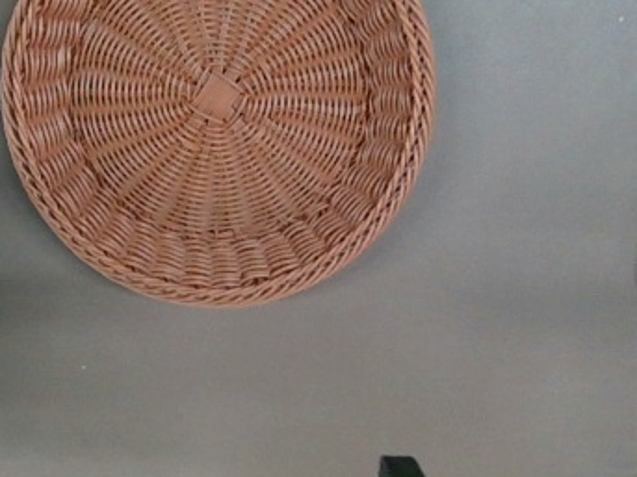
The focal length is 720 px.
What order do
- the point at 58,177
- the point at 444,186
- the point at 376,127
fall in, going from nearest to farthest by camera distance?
the point at 58,177 < the point at 376,127 < the point at 444,186

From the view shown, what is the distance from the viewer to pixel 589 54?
0.560 metres

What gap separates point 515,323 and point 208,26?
13.34 inches

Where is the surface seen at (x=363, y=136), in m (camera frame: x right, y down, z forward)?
(0.031, -0.075, 0.540)

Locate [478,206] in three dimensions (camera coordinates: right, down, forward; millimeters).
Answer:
(122, -25, 581)

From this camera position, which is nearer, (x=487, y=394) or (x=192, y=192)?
(x=192, y=192)

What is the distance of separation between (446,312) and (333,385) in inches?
4.33

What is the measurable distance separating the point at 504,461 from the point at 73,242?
409 mm

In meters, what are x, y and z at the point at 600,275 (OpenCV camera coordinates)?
(0.223, 0.030, 0.607)

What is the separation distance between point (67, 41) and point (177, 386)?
288 mm

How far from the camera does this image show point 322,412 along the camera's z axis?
2.007ft

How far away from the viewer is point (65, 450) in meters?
0.595

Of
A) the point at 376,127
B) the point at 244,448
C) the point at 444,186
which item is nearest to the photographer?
the point at 376,127

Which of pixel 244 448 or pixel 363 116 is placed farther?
pixel 244 448

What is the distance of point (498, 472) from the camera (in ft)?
2.114

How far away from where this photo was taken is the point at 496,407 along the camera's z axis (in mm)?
627

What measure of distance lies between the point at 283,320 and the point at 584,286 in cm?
24.3

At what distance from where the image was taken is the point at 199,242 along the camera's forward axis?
542mm

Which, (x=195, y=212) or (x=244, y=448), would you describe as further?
(x=244, y=448)

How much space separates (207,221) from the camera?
54.4cm

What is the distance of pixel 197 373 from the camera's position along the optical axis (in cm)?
59.0

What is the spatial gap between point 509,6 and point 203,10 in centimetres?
22.3

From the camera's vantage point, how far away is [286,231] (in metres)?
0.545
